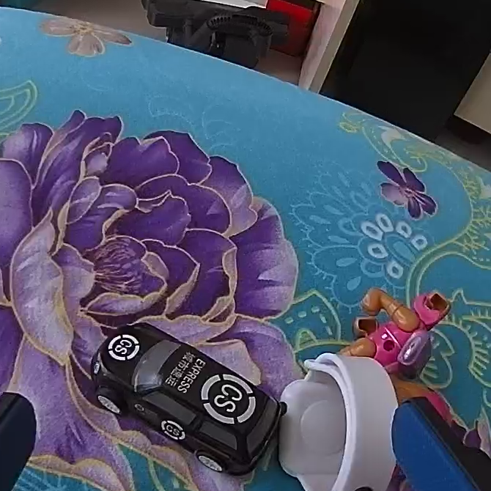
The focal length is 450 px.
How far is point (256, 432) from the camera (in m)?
0.144
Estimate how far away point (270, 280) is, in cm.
21.3
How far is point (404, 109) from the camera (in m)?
1.116
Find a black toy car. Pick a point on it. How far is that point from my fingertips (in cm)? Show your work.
Where the fingertips would meet: at (210, 385), depth: about 13.1 cm
Black toy car: at (188, 402), depth: about 14.5 cm
Ahead = object depth - fingertip depth = 14.5 - 13.1 = 1.4 cm
Right of the fingertips: about -0.7 cm
Down from the fingertips: about 1.0 cm
Distance = sqrt(ahead^2 + right^2 + down^2) = sqrt(1.4^2 + (-0.7)^2 + 1.0^2) = 1.9 cm
